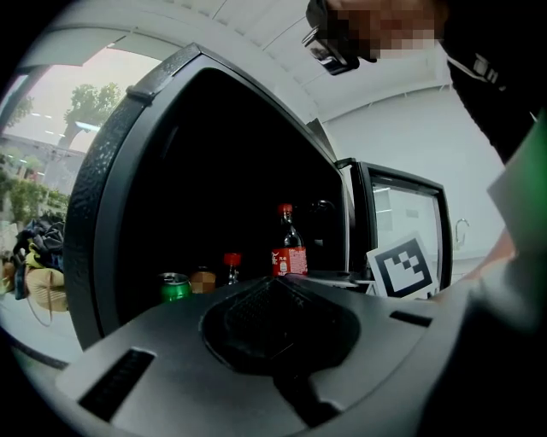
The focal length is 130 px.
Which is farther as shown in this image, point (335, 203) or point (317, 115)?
point (317, 115)

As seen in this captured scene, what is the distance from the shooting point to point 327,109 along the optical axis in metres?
1.616

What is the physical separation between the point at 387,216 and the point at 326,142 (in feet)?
2.263

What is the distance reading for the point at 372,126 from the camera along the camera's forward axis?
49.14 inches

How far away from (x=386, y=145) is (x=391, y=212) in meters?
1.582

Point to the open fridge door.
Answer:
(401, 231)

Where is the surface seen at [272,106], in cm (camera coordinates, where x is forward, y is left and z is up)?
(12.4, 0.3, 12.8)

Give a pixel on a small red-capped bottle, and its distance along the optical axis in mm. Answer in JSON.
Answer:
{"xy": [232, 267], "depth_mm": 198}

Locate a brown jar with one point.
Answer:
[202, 281]

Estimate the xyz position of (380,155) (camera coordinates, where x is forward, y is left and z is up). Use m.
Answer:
(1.177, -1.239, 0.703)

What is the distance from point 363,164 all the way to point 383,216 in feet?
0.429

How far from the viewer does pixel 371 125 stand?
125.5 cm

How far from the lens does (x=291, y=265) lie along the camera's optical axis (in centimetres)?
20.2

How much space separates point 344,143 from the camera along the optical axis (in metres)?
1.537

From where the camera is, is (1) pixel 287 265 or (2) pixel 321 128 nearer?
(1) pixel 287 265

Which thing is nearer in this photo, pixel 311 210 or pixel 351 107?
pixel 311 210

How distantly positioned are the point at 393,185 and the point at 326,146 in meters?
0.613

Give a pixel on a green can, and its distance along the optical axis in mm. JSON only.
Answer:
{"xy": [175, 288], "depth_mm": 144}

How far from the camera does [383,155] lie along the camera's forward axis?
115.4cm

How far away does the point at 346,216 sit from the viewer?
26.0 cm

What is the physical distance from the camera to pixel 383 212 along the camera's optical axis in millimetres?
253
